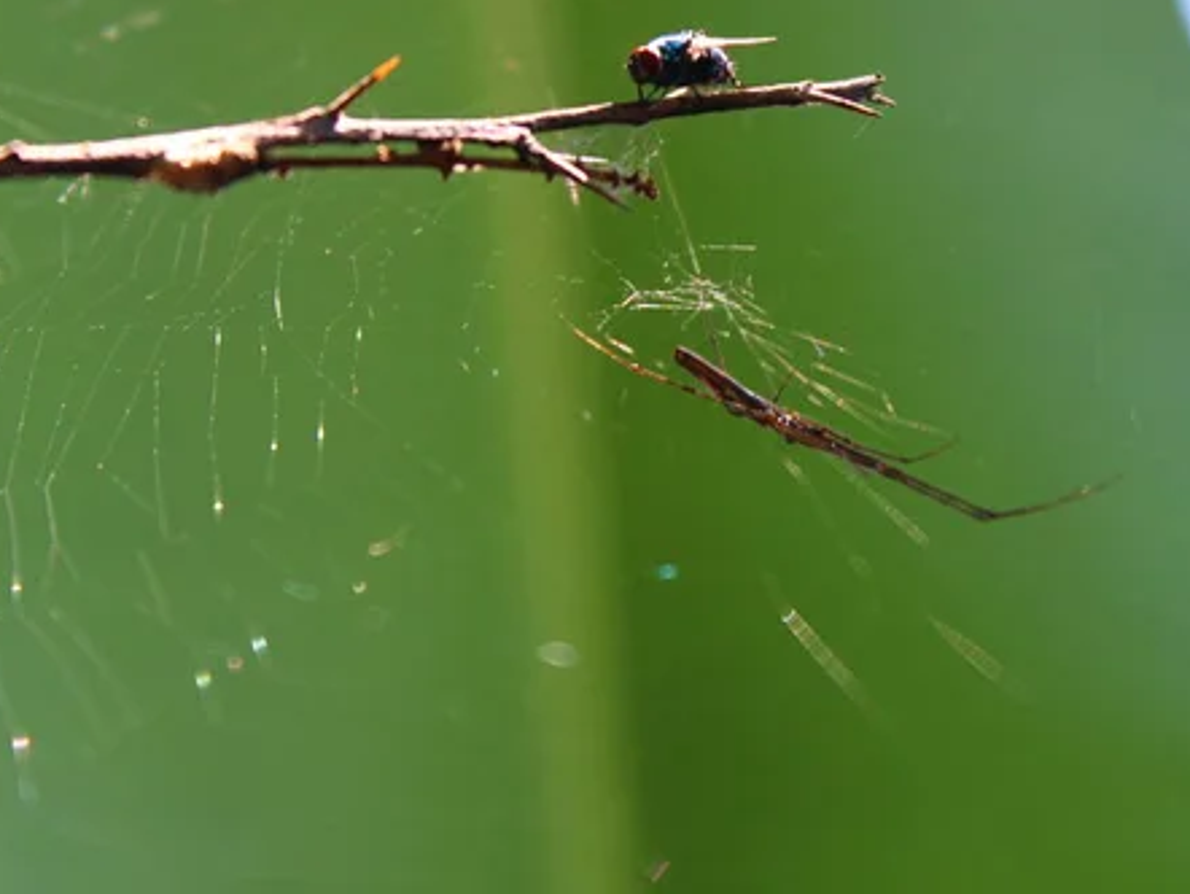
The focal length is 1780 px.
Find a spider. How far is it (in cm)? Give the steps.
Position in the image: (822, 434)
Endpoints: (574, 332), (1080, 499)
Size in pixels = sqrt((1080 - 574)^2 + (499 - 332)^2) = 533 px
Actual size: about 3.4 cm
Distance from the camera = focal length * actual size / size in pixels = 1780 * 3.4 / 533 = 11.4 cm
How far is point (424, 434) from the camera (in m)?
0.161
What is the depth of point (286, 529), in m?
0.153
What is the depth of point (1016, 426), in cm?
16.0
